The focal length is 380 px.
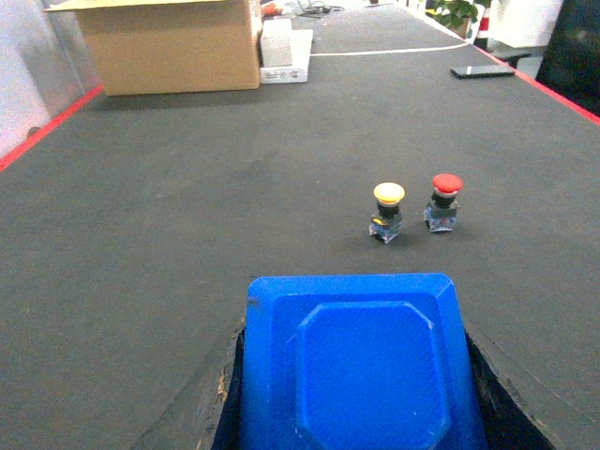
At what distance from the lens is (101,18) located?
980 mm

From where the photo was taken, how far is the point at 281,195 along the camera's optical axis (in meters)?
0.658

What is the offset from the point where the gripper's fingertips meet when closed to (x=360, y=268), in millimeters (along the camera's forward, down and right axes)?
(402, 23, 60)

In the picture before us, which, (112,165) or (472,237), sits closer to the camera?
(472,237)

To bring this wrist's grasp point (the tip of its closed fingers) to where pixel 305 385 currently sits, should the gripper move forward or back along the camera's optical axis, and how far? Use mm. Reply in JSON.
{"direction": "back", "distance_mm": 29}

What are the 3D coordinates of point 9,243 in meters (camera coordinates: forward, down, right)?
(0.594, 0.014, -0.471)

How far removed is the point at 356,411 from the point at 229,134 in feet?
2.843

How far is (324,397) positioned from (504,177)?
0.704 m

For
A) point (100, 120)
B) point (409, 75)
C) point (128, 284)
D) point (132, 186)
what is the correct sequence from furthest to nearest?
point (409, 75) → point (100, 120) → point (132, 186) → point (128, 284)

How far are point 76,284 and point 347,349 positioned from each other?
0.542m

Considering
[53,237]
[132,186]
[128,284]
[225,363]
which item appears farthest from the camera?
[132,186]

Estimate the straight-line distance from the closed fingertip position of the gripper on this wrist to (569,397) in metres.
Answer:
0.372

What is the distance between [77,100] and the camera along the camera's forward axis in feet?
3.685

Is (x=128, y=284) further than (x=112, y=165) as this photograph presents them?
No

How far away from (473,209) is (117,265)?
0.540 m

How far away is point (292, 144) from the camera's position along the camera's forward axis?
81.7 centimetres

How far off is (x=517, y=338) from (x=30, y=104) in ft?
3.796

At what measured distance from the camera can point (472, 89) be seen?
1.036 metres

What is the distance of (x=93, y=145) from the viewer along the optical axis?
0.865 metres

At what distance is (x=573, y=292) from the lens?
0.454 m

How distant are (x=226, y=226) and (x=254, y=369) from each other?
0.539 m

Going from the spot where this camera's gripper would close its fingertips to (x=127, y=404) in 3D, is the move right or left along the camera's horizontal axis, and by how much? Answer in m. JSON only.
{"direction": "left", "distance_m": 0.189}

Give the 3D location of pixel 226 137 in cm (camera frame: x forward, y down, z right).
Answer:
(86.4, -22.2, -18.8)

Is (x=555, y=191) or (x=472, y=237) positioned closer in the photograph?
(x=472, y=237)

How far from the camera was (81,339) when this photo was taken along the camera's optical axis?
43.7 cm

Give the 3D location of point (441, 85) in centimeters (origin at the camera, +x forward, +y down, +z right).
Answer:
(106.7, -42.2, 37.4)

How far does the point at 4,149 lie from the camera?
2.833 feet
